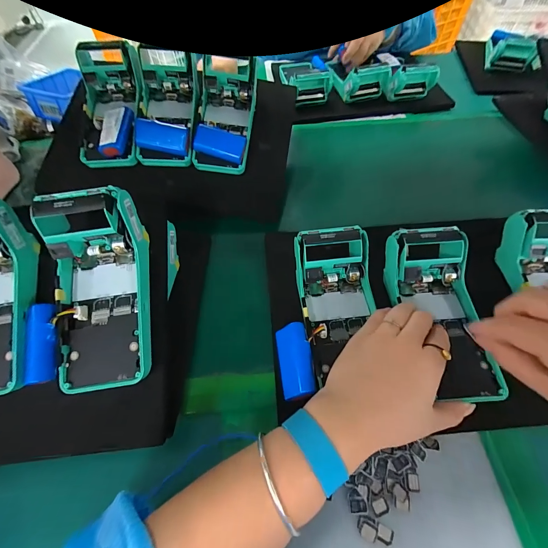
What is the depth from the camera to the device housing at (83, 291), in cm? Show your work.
Edge pixels: (84, 189), (116, 388)
Physical size across the line of sight ≈ 18.4 cm
Apparent size = sqrt((116 - 84)^2 + (388 - 189)^2) = 202 px
Focal length ≈ 290 px
Distance = focal length * physical size / apparent size = 290 * 18.4 / 202 = 26.4 cm
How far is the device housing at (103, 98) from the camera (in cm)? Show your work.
Edge pixels: (107, 41), (112, 168)
Physical size across the line of sight ≈ 17.7 cm
Apparent size = sqrt((112 - 107)^2 + (168 - 41)^2) = 127 px
Distance = focal length * physical size / apparent size = 290 * 17.7 / 127 = 40.4 cm
